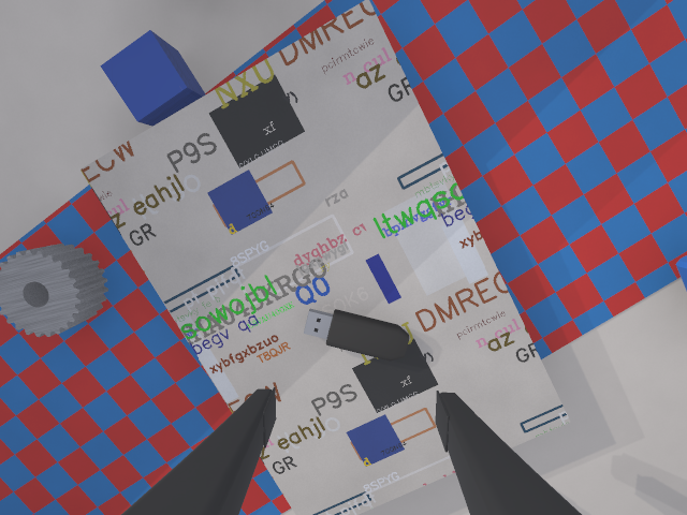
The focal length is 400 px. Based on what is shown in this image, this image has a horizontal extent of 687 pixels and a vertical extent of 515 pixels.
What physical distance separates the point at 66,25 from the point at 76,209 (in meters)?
0.095

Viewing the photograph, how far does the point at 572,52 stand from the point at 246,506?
32.0 cm

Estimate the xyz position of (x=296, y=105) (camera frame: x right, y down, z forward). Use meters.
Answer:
(-0.022, -0.070, 0.185)

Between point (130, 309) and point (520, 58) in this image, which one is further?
point (130, 309)

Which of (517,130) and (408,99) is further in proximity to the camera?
(517,130)

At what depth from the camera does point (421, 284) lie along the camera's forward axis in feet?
0.650

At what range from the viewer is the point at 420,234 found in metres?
0.194

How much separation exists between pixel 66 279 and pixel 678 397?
34.6 cm

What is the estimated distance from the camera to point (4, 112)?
21.5cm

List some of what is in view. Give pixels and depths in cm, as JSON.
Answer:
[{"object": "USB stick", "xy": [359, 334], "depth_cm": 19.3}, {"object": "cube", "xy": [152, 78], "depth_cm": 18.2}, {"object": "gear", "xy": [63, 283], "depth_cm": 20.6}, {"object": "book", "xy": [327, 233], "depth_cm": 19.5}]

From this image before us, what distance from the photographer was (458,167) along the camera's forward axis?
21.2cm

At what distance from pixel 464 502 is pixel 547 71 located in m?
0.254

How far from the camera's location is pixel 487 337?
20.2cm

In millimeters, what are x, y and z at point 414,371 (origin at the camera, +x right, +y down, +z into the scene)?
(37, 59, 206)

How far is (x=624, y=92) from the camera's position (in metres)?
0.203

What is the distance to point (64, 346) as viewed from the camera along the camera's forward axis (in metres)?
0.238

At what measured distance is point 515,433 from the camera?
0.211 metres

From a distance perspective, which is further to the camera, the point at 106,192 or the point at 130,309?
the point at 130,309
